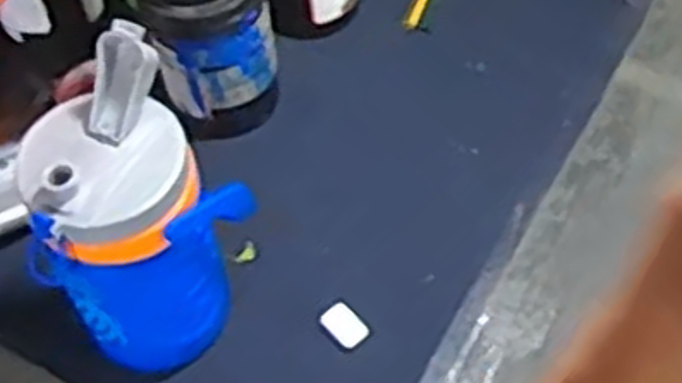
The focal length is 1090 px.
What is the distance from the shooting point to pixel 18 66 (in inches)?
41.96

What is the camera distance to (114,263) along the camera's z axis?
0.76 m

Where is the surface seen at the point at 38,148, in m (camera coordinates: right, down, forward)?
(-0.208, -0.029, 0.762)

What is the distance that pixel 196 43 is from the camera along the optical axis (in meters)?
0.92

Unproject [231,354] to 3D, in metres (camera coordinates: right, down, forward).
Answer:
(-0.090, 0.134, 0.903)

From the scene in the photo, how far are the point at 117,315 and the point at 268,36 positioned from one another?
28.4 cm

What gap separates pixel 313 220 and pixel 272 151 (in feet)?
0.25

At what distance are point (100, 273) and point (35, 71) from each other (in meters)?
0.36

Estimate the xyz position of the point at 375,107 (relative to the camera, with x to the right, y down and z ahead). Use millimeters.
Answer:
(33, -82, 1061)

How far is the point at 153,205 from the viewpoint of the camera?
0.73 m

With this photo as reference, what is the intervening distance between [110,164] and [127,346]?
177mm

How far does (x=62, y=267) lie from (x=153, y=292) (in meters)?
0.08

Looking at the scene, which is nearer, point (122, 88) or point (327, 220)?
point (122, 88)

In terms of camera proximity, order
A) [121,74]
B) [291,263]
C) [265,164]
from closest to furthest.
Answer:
[121,74]
[291,263]
[265,164]

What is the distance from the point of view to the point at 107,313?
81.9 centimetres

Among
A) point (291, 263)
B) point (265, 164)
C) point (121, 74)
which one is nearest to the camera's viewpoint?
point (121, 74)

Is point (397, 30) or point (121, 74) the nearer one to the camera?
point (121, 74)

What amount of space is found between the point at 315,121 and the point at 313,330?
0.784 feet

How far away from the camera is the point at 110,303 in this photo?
81.1 centimetres

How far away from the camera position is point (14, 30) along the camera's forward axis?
1.04 meters

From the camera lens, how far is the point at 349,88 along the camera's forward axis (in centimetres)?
106.5

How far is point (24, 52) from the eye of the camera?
106.4 cm

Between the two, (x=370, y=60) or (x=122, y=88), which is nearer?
(x=122, y=88)
